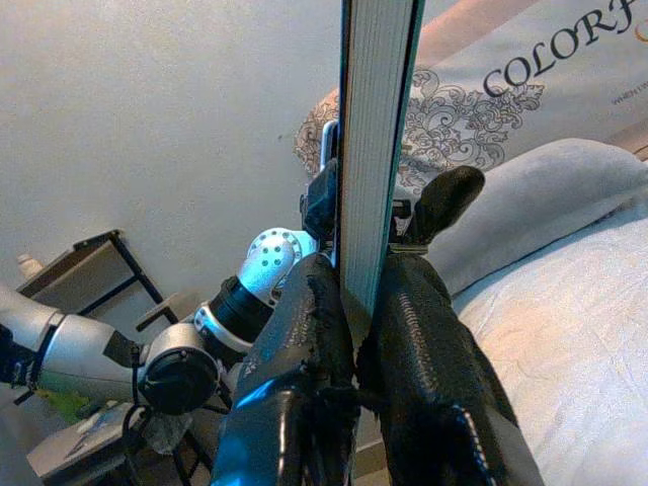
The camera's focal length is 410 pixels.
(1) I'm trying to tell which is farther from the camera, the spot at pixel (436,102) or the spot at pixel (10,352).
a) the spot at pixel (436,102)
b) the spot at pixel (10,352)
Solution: a
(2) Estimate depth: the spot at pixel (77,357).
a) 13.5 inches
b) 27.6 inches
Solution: a
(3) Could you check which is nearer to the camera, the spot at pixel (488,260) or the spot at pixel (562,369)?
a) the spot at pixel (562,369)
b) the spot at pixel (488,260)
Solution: a
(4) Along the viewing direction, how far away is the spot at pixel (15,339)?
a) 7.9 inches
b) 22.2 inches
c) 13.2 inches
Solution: c
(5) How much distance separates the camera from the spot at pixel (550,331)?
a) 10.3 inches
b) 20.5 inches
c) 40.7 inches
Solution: b
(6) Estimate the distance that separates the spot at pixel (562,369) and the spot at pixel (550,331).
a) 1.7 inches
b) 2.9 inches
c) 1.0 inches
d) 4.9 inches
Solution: b
